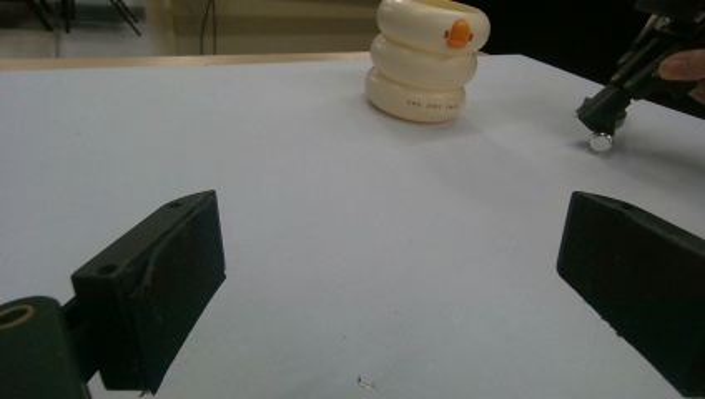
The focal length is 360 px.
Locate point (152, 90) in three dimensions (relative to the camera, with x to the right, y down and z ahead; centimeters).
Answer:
(-17.7, -9.7, 31.8)

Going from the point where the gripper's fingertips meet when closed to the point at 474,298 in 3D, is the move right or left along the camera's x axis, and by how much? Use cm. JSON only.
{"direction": "right", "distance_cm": 5.1}

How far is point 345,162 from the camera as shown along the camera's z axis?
0.883 feet

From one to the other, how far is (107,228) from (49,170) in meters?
0.069

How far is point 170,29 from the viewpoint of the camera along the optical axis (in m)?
1.368

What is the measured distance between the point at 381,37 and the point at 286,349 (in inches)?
11.29

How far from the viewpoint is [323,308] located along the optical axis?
0.161m

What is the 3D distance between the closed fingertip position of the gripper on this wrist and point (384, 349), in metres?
0.065

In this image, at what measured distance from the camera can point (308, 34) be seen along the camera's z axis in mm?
1666

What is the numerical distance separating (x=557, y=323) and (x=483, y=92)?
363 mm

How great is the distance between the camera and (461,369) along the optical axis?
14.7 cm

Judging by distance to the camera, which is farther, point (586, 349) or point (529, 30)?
point (529, 30)

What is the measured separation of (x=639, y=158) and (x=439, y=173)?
24.3 centimetres

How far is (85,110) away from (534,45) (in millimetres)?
1460

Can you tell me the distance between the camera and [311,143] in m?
0.285

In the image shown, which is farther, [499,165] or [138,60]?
[138,60]

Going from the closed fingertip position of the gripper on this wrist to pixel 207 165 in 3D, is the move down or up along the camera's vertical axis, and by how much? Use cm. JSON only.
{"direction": "up", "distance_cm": 3.0}

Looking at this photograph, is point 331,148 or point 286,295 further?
point 331,148

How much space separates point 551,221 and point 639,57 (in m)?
0.218

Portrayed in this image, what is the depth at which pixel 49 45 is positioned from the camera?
2298 mm

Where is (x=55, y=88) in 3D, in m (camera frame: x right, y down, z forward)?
(-0.242, -0.090, 0.292)

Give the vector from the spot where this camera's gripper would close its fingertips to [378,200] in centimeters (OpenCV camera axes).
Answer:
(0.7, -0.7, 12.2)

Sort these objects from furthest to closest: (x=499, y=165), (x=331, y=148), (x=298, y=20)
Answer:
(x=298, y=20) → (x=499, y=165) → (x=331, y=148)

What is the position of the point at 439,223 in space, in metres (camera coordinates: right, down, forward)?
(0.055, 0.015, 0.226)

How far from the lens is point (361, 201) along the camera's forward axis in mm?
232

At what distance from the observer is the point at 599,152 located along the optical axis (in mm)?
362

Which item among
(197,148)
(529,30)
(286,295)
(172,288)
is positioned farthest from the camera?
(529,30)
